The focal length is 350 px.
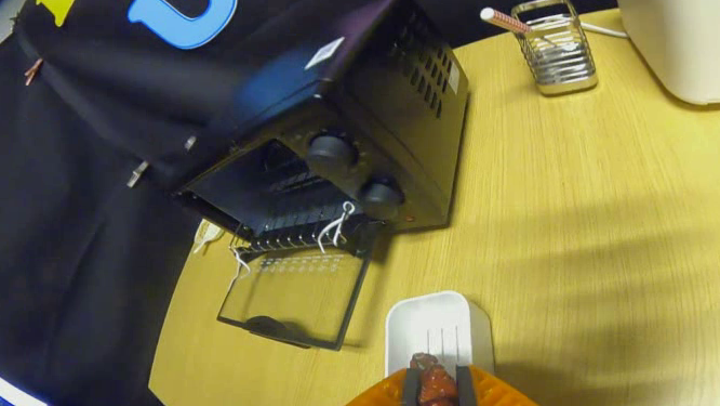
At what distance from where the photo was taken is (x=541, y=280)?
0.24 metres

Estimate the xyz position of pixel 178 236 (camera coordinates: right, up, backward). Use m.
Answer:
(-0.619, -0.113, -1.081)

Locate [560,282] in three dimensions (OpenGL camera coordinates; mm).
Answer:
(148, -67, -227)

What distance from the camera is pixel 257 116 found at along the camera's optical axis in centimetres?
28.0

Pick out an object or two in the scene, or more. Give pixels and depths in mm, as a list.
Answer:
- table (650, 260): 185 mm

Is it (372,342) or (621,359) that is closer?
(621,359)

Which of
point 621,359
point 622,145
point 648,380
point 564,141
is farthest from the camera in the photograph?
point 564,141

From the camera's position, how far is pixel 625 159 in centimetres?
24.3

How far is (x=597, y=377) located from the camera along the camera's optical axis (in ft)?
0.54

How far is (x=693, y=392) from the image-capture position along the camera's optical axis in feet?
0.36

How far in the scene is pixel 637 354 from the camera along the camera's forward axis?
15.5 cm

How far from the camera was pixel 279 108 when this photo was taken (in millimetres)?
256

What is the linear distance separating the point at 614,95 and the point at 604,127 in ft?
0.19

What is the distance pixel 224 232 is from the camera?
2.294 feet

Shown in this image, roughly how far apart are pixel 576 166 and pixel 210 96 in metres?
0.91

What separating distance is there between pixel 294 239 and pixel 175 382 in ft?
1.63

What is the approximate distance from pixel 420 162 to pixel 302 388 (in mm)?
294

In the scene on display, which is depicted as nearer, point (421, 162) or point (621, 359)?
point (621, 359)
